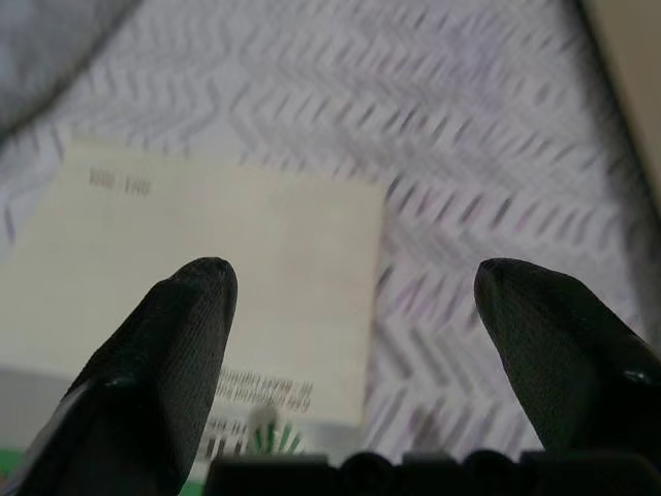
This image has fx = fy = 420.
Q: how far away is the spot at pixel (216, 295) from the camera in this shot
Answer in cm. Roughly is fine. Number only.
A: 9
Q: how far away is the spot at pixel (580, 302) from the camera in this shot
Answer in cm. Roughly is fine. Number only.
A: 7
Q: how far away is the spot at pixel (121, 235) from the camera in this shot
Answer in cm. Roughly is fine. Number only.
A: 23
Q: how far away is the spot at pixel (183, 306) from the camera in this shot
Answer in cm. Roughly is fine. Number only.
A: 7
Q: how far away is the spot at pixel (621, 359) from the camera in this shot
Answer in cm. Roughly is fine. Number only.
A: 6
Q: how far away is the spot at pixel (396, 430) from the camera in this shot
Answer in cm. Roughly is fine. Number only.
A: 19
